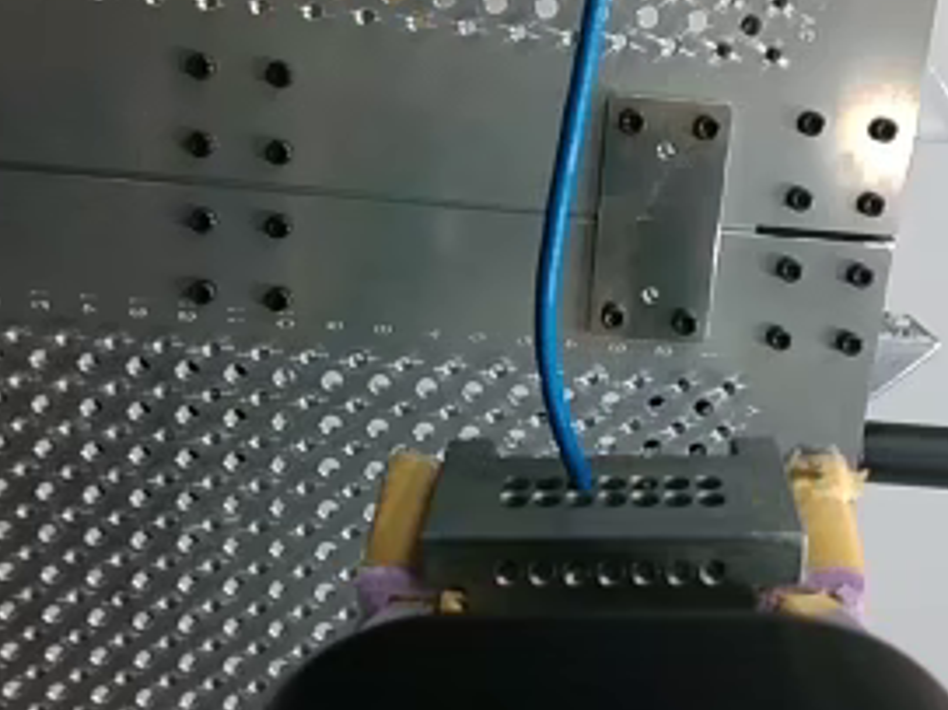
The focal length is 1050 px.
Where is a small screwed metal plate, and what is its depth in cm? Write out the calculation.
Position in the image: (662, 222)
Endpoints: (650, 336), (669, 98)
Apparent size = √((669 - 650)² + (336 - 98)²) = 239 px
Real size ≈ 9.7 cm
Depth = focal length · real size / apparent size = 1050 · 9.7 / 239 = 42.6 cm
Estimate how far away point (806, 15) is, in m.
0.415
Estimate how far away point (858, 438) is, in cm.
46.0
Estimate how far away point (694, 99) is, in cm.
42.0
